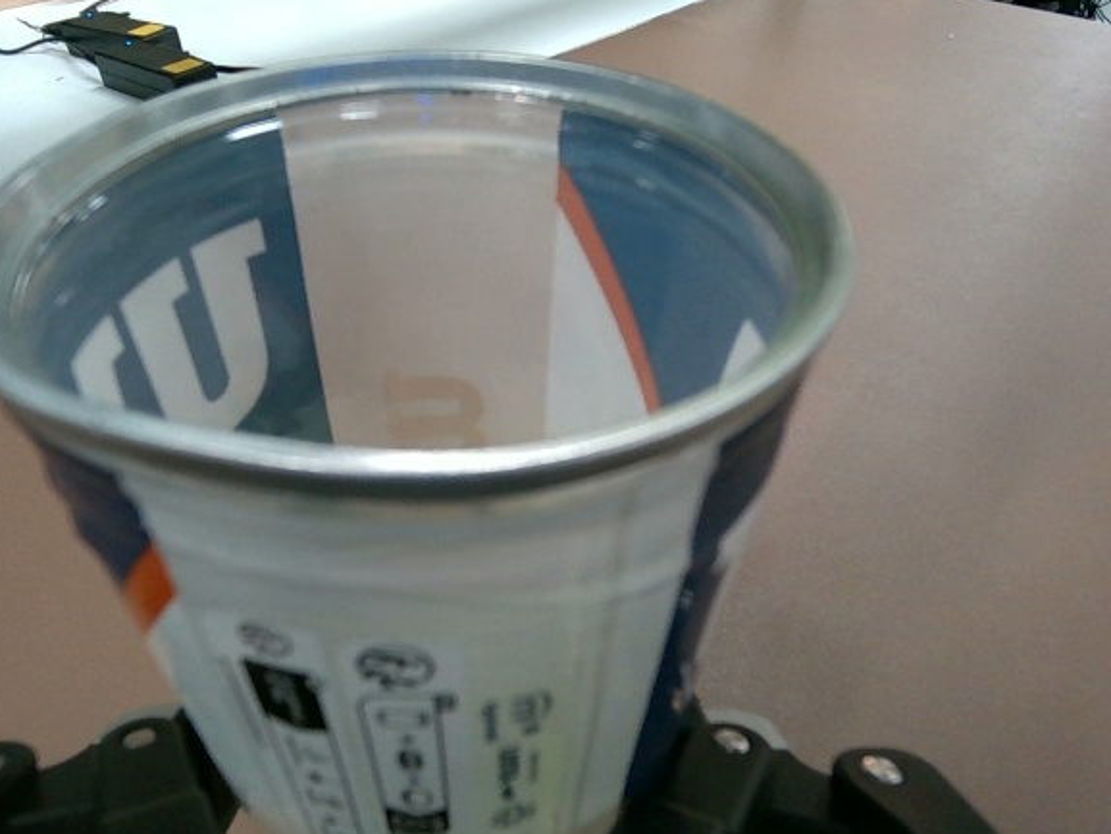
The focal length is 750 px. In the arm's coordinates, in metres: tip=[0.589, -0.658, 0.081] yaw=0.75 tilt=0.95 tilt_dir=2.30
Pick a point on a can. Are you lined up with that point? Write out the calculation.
Can: at (409, 513)
Where the gripper would land if lowered straight down: (459, 826)
Offset right in the picture ≈ 0.000 m
Offset up in the picture ≈ -0.042 m (measured parallel to the ground, though from here the point appears above the landing spot)
Picture right, in the arm's axes = (cos(yaw), sin(yaw)) = (cos(0.75), sin(0.75)) = (0.732, 0.682)
Picture up, in the arm's axes = (-sin(yaw), cos(yaw)) = (-0.682, 0.732)
Move = offset right × picture right + offset up × picture up = 0.000 × (0.732, 0.682) + (-0.042) × (-0.682, 0.732) = (0.029, -0.031) m
Goal = tip + move = (0.589, -0.658) + (0.029, -0.031) = (0.618, -0.689) m
Distance to move = √(0.029² + (-0.031)²) = 0.042 m
Lined up (within 0.02 m)? 0.042 ≥ 0.02, so no
